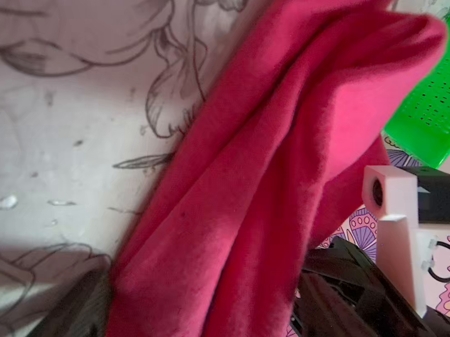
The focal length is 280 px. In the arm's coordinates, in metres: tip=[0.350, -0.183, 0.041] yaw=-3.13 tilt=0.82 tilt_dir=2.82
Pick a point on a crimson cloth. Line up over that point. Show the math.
Crimson cloth: at (260, 185)
Spot straight below the gripper: (155, 232)
Gap right in the image ≈ 0.029 m
Gap up in the image ≈ 0.022 m
Image right, in the arm's axes = (cos(yaw), sin(yaw)) = (cos(-3.13), sin(-3.13)) = (-1.000, -0.012)
Image up, in the arm's axes = (-sin(yaw), cos(yaw)) = (0.012, -1.000)
Move = gap right * image right + gap up * image up = 0.029 * (-1.000, -0.012) + 0.022 * (0.012, -1.000) = (-0.029, -0.022) m
Target = tip + move = (0.350, -0.183) + (-0.029, -0.022) = (0.321, -0.205) m
Distance to move = sqrt((-0.029)^2 + (-0.022)^2) = 0.036 m
Lined up before moving (within 0.02 m)? 0.036 >= 0.02, so no
